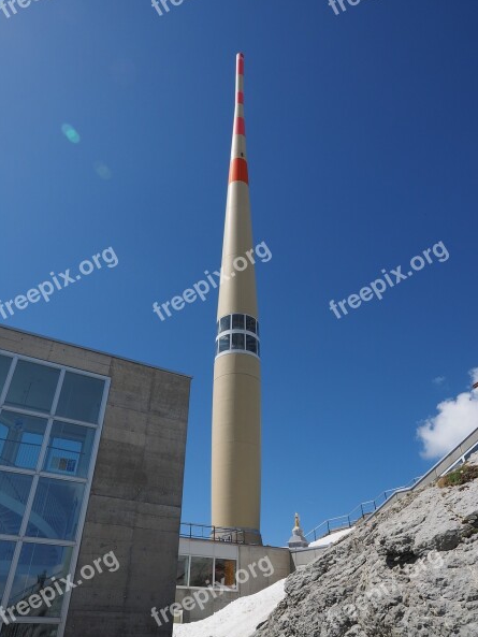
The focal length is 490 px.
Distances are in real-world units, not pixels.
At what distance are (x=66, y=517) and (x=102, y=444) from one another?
243 cm

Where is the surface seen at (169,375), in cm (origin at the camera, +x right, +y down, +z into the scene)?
(-267, 218, 1878)

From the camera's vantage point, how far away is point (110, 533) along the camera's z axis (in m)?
15.1

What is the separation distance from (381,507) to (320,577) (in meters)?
8.39

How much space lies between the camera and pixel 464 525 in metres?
9.79

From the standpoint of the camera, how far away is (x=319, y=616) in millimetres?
11065

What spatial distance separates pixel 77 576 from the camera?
46.4 feet

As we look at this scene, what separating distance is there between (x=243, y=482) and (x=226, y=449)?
258 cm

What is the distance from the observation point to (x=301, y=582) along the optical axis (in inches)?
531

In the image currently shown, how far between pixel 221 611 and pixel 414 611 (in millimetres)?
15957

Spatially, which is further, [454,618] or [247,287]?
[247,287]

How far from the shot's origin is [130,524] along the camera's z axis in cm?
1557

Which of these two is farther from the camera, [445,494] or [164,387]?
[164,387]

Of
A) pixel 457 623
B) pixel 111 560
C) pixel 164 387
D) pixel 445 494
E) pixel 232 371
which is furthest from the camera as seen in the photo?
pixel 232 371

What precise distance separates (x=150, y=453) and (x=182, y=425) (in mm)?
1621

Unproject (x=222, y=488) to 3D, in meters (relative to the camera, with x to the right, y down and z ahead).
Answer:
(-1.11, 11.67, 33.74)

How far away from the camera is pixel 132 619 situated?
47.6ft

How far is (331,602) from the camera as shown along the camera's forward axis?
11277 mm

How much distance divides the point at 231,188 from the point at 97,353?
107ft

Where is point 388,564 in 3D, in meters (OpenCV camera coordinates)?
(3.20, 5.27, 10.52)

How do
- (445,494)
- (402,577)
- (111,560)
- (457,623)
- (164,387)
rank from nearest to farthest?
1. (457,623)
2. (402,577)
3. (445,494)
4. (111,560)
5. (164,387)

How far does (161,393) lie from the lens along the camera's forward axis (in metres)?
18.2

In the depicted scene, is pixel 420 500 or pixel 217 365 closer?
pixel 420 500
